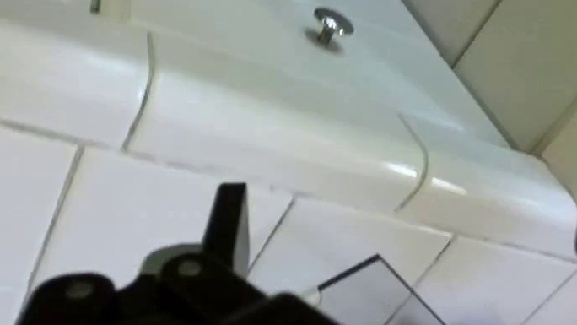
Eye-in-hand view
camera proximity point (31,308) vs point (298,269): Point (31,308).
camera proximity point (565,25) vs point (202,26): Point (202,26).
camera proximity point (458,187) vs point (56,99): Point (56,99).
